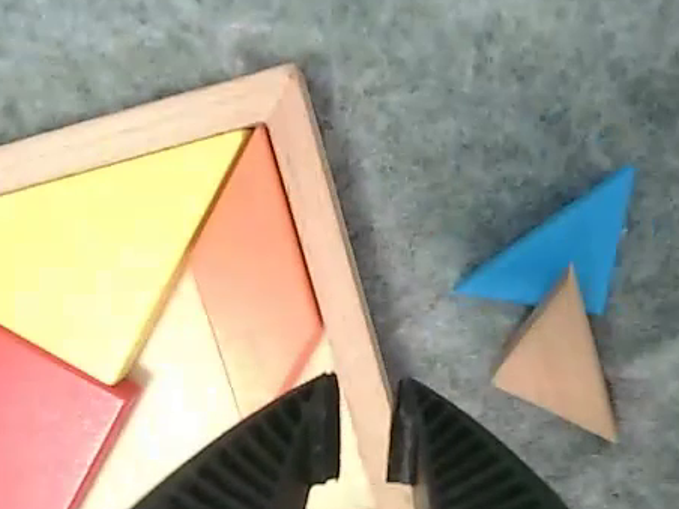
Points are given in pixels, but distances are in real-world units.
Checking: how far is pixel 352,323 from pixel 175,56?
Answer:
7.4 cm.
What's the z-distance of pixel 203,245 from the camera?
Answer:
15.7 cm.
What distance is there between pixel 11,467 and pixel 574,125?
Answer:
15.9 cm.
